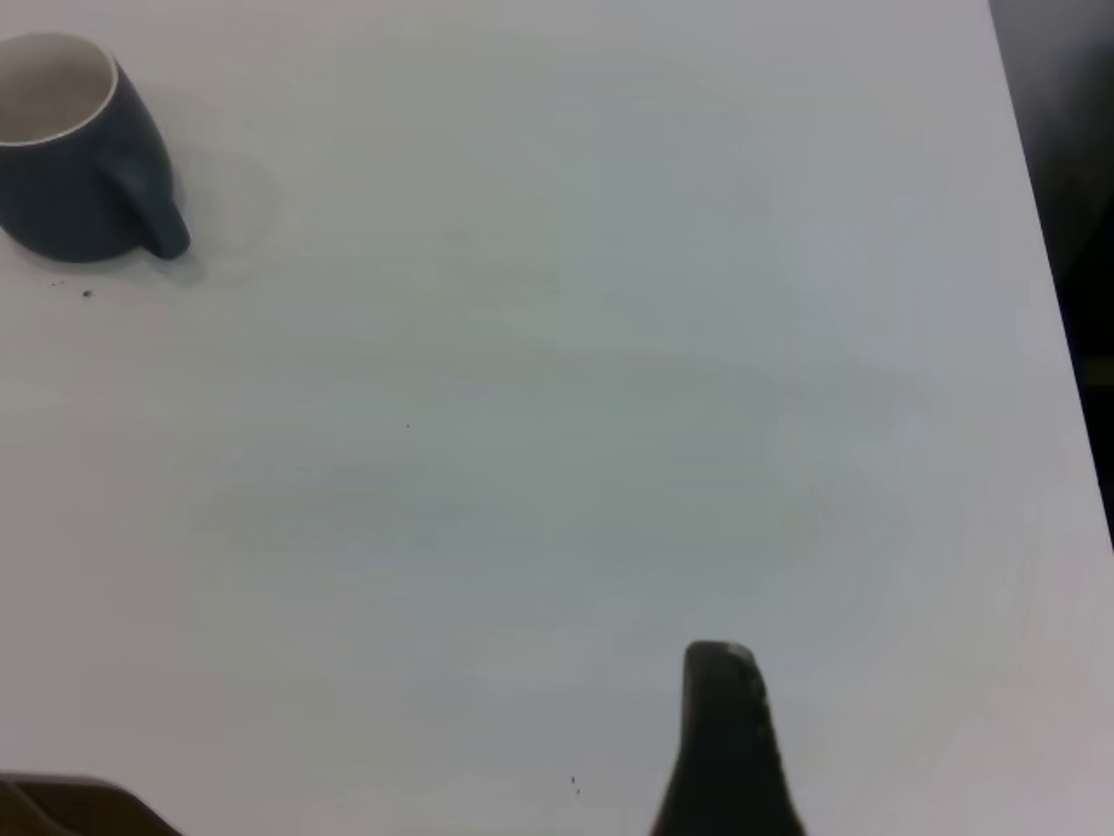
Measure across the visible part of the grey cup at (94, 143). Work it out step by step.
Real size ≈ 11.1 cm
Endpoints: (94, 44), (94, 262)
Apparent size = 262 - 44 = 218 px
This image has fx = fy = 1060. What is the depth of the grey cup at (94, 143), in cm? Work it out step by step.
Distance from the camera = focal length × real size / apparent size = 1060 × 11.1 / 218 = 54.0 cm
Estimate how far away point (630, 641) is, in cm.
47.5
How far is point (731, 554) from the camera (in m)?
0.50
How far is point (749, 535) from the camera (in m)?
0.50
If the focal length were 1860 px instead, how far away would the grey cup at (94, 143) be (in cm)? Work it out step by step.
Distance from the camera = focal length × real size / apparent size = 1860 × 11.1 / 218 = 94.7 cm
